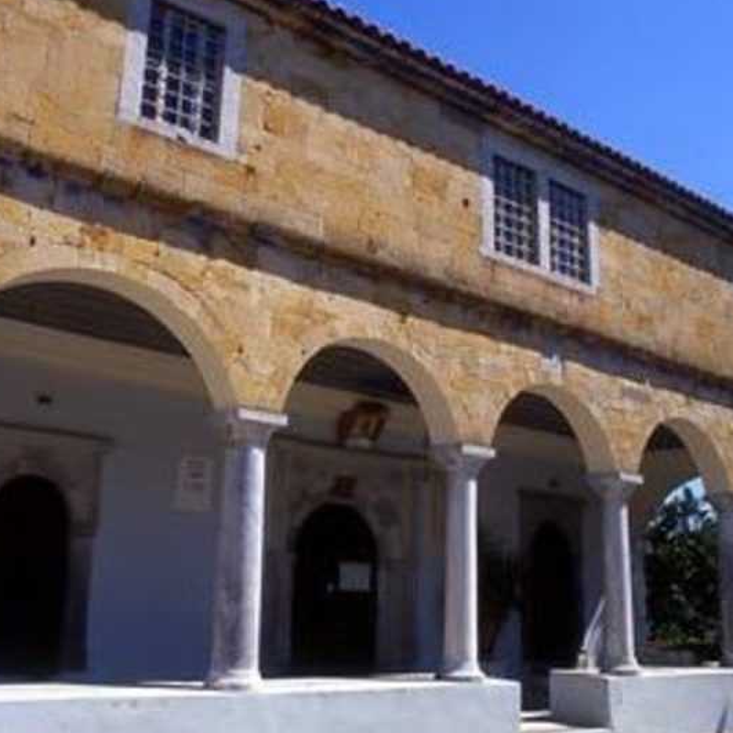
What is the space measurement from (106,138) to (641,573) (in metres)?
12.3

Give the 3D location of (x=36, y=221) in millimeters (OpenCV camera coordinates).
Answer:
(-2314, -1016, 7719)

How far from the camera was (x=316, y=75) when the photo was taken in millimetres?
9924

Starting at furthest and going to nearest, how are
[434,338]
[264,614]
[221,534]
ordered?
[264,614] > [434,338] > [221,534]

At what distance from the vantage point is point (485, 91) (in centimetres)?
1127

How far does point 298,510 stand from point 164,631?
2.07 m

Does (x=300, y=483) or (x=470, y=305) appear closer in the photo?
(x=470, y=305)

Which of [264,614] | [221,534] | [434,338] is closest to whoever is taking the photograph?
[221,534]

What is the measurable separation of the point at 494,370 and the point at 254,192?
3.10 m

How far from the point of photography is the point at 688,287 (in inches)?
547

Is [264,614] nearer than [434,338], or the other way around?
[434,338]

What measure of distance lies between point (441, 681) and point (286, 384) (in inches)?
121

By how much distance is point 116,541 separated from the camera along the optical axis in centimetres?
1109

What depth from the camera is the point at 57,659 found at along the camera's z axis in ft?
34.7

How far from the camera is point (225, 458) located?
874cm

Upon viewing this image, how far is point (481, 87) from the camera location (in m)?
11.2

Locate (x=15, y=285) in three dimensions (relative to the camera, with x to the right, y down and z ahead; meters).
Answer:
(-2.75, -0.64, 8.65)

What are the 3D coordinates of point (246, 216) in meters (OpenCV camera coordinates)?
(-0.97, -1.21, 8.93)

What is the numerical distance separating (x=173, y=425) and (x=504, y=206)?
418cm

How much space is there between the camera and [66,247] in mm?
7846

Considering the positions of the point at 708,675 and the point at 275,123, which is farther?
the point at 708,675

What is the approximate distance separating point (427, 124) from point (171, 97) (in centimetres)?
290

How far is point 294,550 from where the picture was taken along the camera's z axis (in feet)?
41.0
